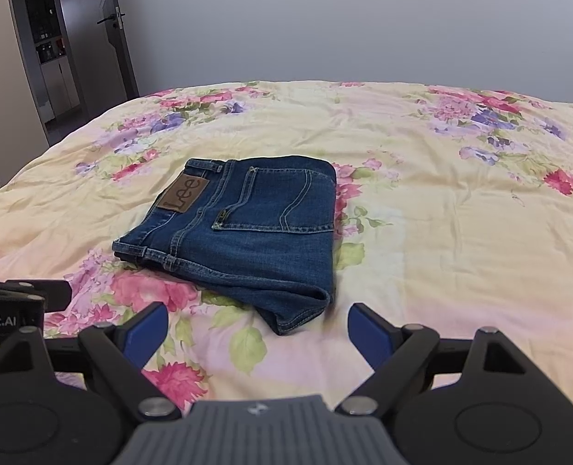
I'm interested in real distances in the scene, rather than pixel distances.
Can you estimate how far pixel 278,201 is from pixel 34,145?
1.86 m.

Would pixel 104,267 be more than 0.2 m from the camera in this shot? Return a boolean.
True

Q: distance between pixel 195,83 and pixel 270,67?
0.60 m.

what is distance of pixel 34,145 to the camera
1.55 m.

